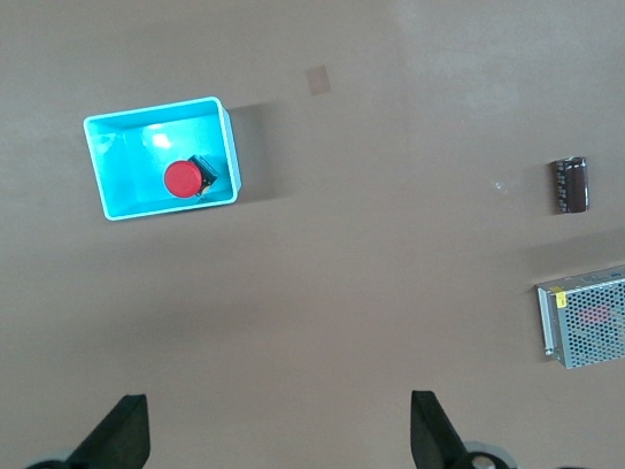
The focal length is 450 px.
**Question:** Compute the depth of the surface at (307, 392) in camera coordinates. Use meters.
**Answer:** 0.589 meters

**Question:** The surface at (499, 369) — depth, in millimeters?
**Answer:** 577 millimeters

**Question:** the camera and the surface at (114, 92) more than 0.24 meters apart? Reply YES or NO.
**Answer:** YES

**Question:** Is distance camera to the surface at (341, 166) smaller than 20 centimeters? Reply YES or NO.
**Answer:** NO

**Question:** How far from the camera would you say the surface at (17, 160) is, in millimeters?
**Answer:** 532 millimeters

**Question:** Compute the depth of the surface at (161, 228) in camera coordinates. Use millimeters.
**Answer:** 546 millimeters

